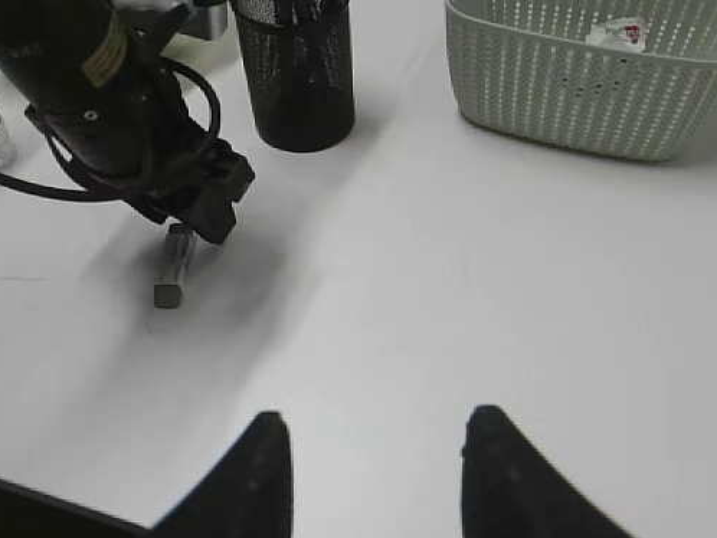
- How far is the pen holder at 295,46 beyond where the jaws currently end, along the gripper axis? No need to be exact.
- For the fingertips to be even with the pen holder at 295,46, the arm must advance 15 inches.
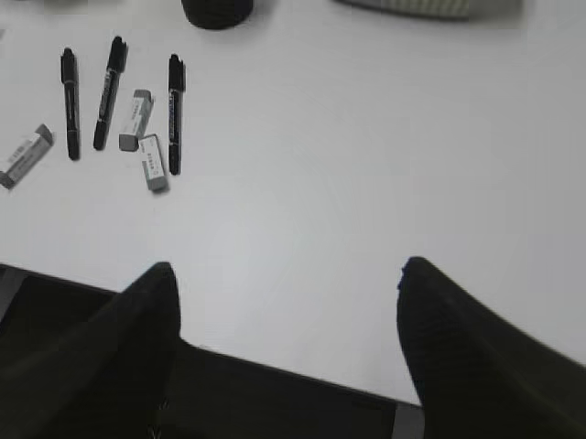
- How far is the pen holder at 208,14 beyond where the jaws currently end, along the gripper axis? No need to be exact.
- For the fingertips to be even with the pen holder at 208,14, the arm must advance 16 inches.
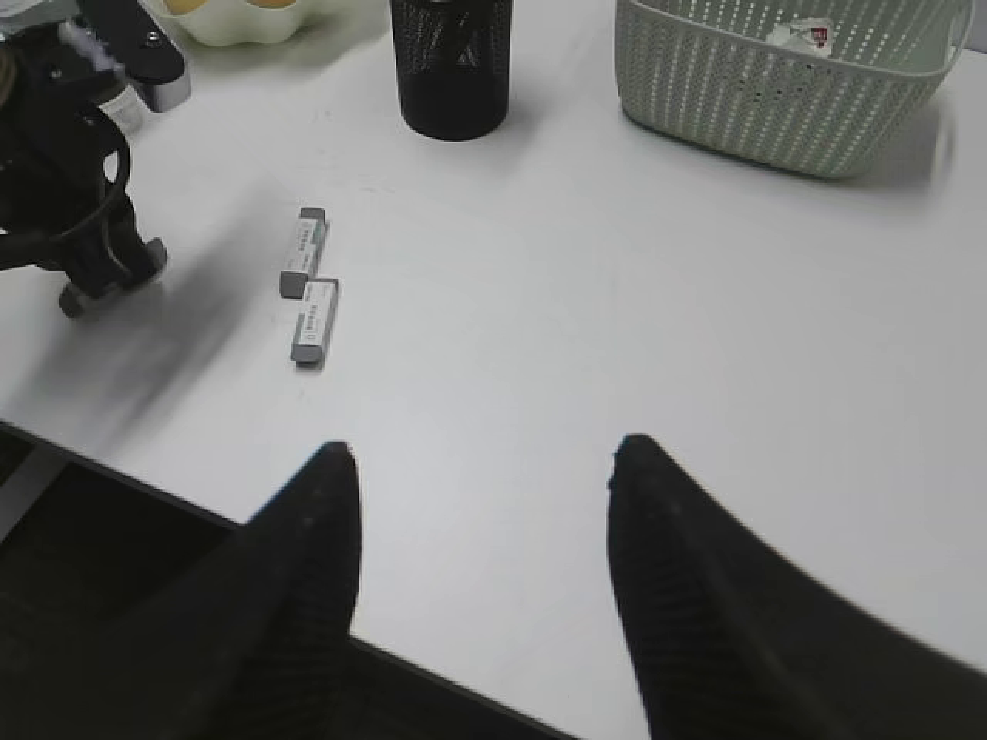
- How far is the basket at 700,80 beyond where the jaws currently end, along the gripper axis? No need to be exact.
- For the fingertips to be even with the basket at 700,80, the arm must advance 15 inches.
